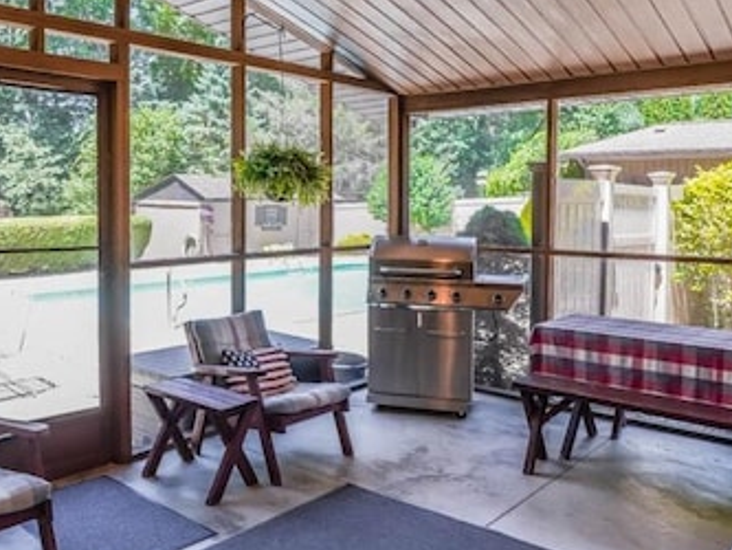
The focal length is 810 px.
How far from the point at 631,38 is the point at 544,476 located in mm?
2635

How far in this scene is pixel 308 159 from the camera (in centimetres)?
499

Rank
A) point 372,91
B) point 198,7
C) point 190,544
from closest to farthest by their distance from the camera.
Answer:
1. point 190,544
2. point 198,7
3. point 372,91

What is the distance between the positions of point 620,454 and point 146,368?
2927 mm

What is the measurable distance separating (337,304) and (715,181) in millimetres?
2669

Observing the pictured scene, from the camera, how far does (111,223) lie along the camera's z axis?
444 centimetres

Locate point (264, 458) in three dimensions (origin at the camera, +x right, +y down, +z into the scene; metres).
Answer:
(-0.58, 1.05, 4.54)

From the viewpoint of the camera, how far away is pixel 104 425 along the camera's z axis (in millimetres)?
4545

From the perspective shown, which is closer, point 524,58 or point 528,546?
point 528,546

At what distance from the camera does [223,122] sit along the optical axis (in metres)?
5.18

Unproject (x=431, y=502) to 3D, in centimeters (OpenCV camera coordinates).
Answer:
(32, 116, 419)

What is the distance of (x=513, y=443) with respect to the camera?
5273 mm

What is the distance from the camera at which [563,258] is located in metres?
6.17

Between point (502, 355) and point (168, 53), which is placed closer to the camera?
point (168, 53)

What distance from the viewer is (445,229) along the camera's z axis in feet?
22.0

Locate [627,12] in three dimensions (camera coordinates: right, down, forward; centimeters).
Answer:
(142, -145, 484)

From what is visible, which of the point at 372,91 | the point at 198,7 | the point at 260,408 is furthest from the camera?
the point at 372,91

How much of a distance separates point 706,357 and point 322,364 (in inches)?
83.7

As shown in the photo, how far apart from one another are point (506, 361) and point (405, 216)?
1.39 meters

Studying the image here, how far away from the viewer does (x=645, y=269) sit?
5882 mm

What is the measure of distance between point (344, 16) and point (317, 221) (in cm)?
145

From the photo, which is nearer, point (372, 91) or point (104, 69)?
point (104, 69)

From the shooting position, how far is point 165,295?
194 inches
